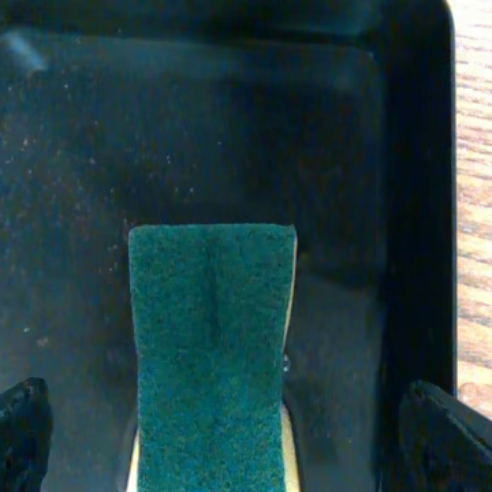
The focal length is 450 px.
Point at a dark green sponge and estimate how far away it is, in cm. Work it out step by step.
Location: (212, 271)
Edge pixels: (138, 358), (280, 358)
Span in pixels = 280 - 138 = 142 px
Physical span: about 4.4 cm
Distance from the camera = focal length * physical span / span in pixels = 450 * 4.4 / 142 = 13.9 cm
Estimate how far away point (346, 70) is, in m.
0.18
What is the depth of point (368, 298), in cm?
16.6
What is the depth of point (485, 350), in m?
0.17
